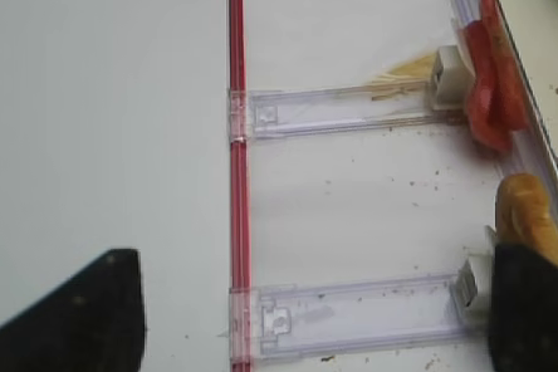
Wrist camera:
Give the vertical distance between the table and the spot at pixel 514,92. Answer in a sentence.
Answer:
The spot at pixel 514,92 is 5.5 cm above the table.
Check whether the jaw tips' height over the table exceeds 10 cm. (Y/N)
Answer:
Y
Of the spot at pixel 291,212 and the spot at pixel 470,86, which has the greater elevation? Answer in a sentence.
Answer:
The one that's higher is the spot at pixel 470,86.
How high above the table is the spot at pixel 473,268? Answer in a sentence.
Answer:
Measured up from the table, the spot at pixel 473,268 is at 4.4 cm.
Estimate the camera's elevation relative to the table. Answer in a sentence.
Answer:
The camera is 32.8 cm above the table.
